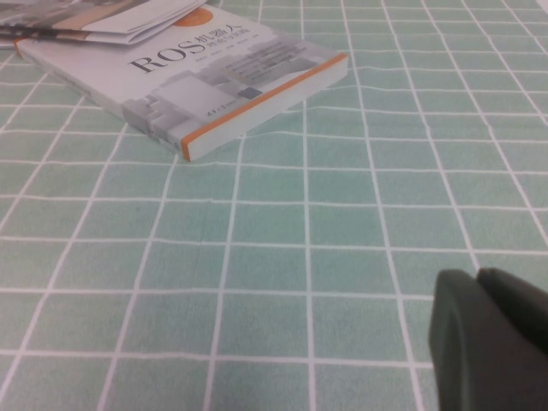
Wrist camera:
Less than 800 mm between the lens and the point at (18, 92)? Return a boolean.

true

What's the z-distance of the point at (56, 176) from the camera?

353 mm

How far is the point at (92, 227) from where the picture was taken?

313 mm

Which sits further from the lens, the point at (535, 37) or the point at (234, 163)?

the point at (535, 37)

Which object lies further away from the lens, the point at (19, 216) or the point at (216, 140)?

the point at (216, 140)

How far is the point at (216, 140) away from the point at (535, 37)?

363 mm

